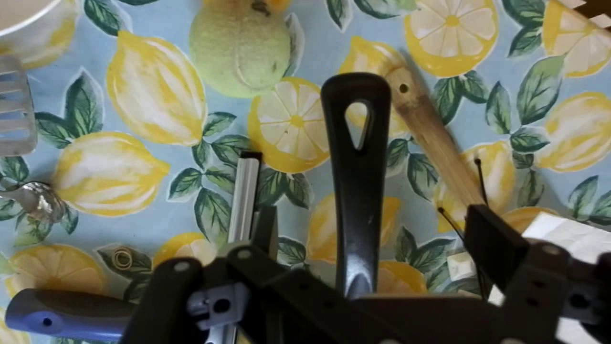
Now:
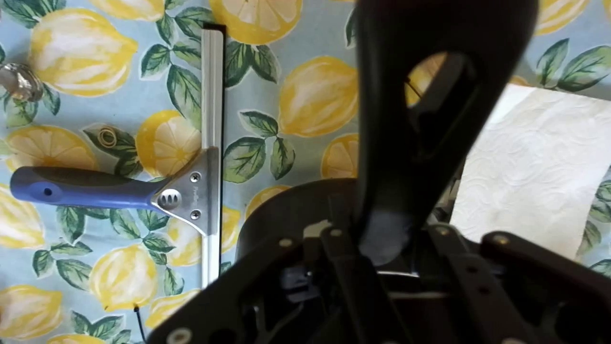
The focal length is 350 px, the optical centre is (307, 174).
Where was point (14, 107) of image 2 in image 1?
[26, 225]
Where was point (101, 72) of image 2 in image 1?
[127, 193]
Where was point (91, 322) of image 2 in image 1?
out of view
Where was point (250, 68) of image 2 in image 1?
[283, 194]
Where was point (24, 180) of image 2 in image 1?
[23, 308]
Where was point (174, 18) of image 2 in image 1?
[211, 144]
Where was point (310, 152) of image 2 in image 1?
hidden
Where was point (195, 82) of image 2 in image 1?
[225, 207]
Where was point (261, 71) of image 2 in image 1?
[294, 198]
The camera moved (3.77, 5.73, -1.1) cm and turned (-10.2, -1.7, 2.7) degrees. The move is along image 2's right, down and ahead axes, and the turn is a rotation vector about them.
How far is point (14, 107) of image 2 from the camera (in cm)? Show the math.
Same point in image 1: (26, 225)
Lens distortion: small
With the camera's turn undone = (26, 225) rotated by (10.2, 1.7, -2.7) degrees = (47, 174)
Disparity in y = 174 - 107 = 67 px
Pixels from centre = 174 - 174 = 0 px
Depth = (focal length × move down - pixels from centre × move ahead) / disparity = (350 × 5.73 - 0 × (-1.1)) / 67 = (2005.5 - 0) / 67 = 2005.5 / 67 = 29.9 cm
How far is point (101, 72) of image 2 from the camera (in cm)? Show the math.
Same point in image 1: (127, 193)
Lens distortion: small
With the camera's turn undone = (127, 193) rotated by (10.2, 1.7, -2.7) degrees = (139, 139)
Disparity in y = 139 - 72 = 67 px
Pixels from centre = 139 - 174 = -35 px
Depth = (focal length × move down - pixels from centre × move ahead) / disparity = (350 × 5.73 - (-35) × (-1.1)) / 67 = (2005.5 - 38.5) / 67 = 1967 / 67 = 29.4 cm
